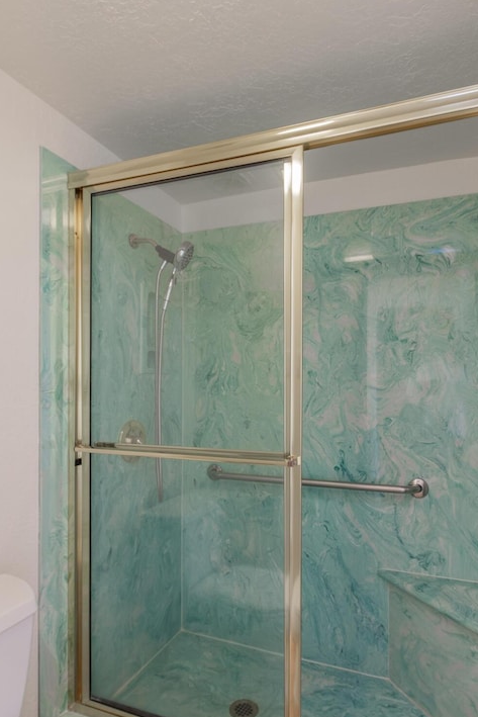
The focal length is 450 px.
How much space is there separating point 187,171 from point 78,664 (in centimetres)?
175

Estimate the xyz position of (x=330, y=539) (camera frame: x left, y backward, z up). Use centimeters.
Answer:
(-43, -201, -84)

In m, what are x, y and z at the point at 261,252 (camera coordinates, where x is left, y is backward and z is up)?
(-0.07, -1.36, 0.32)

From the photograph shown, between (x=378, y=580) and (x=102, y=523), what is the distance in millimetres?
1220

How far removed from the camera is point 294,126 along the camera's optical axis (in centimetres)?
132

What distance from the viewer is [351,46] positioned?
1.29 metres

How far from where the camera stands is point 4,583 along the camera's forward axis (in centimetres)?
125

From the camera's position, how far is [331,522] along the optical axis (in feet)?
6.63

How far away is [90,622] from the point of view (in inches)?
63.0

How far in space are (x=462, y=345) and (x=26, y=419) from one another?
1702mm

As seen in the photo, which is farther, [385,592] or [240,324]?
[385,592]

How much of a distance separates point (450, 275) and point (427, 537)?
1.13m

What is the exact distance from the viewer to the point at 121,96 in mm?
1553

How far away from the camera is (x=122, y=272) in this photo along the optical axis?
162cm

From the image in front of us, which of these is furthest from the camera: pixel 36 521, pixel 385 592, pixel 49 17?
pixel 385 592

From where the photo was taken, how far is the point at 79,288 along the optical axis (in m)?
1.66

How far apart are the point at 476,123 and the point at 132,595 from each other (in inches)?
83.8

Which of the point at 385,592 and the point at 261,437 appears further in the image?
the point at 385,592

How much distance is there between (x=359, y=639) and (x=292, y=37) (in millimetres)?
2259

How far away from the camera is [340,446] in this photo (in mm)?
2037

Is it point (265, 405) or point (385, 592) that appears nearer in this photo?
point (265, 405)

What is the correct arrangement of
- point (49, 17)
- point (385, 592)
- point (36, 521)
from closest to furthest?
point (49, 17), point (36, 521), point (385, 592)

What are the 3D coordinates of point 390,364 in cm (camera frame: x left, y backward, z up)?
(-68, -197, -3)
